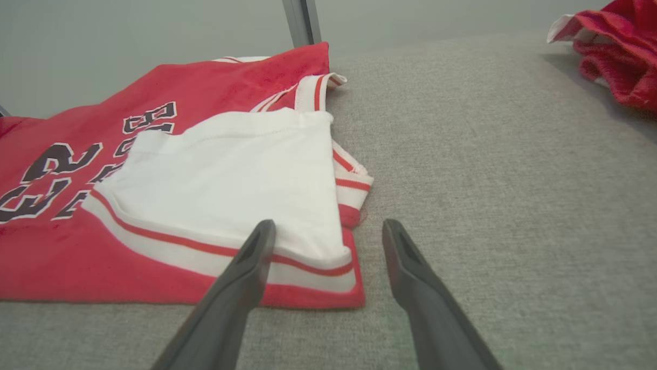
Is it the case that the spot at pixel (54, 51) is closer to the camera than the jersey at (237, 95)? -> No
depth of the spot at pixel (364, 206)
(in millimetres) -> 135 millimetres from the camera.
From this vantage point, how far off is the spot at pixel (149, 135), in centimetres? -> Close to 18.0 centimetres.
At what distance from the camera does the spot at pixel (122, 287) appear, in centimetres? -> I'd estimate 12.0 centimetres.
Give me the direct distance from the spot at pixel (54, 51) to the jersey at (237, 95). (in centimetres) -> My estimate is 83.9 centimetres.
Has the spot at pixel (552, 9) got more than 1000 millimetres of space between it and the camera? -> No
